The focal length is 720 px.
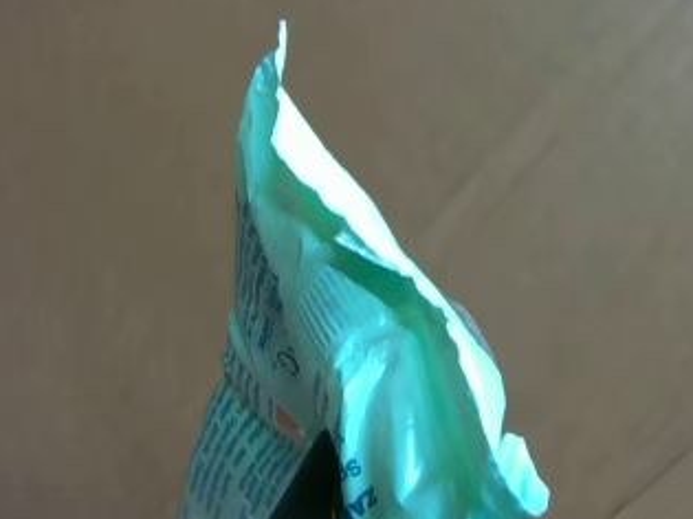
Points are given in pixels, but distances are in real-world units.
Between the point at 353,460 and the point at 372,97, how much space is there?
0.816 feet

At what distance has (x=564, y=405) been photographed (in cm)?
30.0

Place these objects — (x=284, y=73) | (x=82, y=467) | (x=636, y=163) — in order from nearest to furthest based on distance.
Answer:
(x=636, y=163) → (x=284, y=73) → (x=82, y=467)

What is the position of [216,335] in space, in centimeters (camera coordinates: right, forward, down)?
(-6.1, 35.1, 3.6)

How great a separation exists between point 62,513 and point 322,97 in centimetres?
25.7

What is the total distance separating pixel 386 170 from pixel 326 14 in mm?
74

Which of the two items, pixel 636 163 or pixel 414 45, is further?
pixel 414 45

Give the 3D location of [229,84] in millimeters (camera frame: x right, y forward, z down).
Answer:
(-53, 332, -81)

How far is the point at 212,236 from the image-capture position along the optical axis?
13.60 inches

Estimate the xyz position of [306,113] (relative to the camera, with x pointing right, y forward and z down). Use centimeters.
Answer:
(-1.7, 32.0, -6.6)

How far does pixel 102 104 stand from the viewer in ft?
1.174

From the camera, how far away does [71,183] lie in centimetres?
36.9

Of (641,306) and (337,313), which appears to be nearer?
(337,313)

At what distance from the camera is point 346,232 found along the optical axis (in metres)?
0.087

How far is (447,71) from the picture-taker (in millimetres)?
296

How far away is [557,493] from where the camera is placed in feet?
1.005

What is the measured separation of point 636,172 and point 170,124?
0.214 meters

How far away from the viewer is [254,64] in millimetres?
327

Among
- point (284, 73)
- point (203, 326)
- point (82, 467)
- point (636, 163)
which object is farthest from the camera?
point (82, 467)

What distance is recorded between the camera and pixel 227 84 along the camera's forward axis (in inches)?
13.10

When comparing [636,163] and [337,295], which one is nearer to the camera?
[337,295]

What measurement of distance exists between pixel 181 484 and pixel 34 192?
16.5 cm
